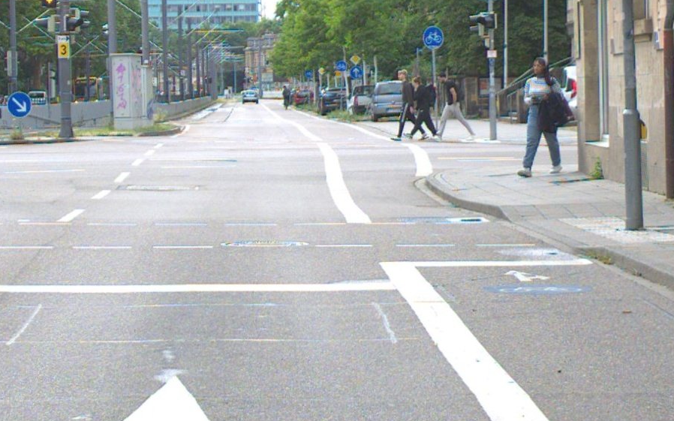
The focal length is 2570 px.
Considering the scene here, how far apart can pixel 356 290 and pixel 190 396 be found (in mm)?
5562

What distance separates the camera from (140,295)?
690 inches

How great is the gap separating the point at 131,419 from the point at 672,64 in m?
18.7

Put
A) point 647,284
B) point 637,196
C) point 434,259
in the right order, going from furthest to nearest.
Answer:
1. point 637,196
2. point 434,259
3. point 647,284

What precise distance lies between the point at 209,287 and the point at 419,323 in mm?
2761

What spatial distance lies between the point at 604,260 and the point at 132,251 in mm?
4018

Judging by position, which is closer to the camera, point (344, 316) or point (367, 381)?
point (367, 381)

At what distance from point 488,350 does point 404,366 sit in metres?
0.84

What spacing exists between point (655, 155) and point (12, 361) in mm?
17870

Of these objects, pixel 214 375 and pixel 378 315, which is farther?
pixel 378 315

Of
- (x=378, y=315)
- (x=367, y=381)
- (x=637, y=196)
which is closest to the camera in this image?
(x=367, y=381)

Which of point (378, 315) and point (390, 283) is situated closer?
point (378, 315)

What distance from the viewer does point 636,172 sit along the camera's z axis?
1291 inches

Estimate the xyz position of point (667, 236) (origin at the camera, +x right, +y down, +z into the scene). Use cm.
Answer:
(293, 23, 2286)

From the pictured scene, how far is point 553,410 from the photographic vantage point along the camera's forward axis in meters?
11.7

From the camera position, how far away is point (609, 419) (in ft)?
37.6

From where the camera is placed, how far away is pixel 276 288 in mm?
17963

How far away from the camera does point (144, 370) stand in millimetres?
13341

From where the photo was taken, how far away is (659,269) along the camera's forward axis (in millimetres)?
19003

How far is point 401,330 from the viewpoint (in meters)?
15.2

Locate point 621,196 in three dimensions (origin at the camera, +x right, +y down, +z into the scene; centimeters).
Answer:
(315, -16, 2860)

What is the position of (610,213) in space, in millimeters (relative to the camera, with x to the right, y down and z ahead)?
(2811, 31, 26514)

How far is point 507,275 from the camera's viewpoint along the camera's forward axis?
18.8 m
